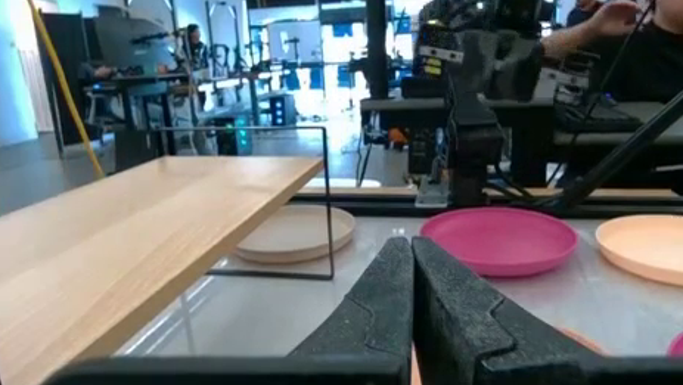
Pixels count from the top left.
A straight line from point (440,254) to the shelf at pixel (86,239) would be 0.295 m long.
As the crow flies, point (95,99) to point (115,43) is 0.492 m.
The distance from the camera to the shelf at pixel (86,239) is 0.322 m.
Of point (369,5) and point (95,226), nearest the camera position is point (95,226).
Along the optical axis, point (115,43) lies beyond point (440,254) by 3.845 m.
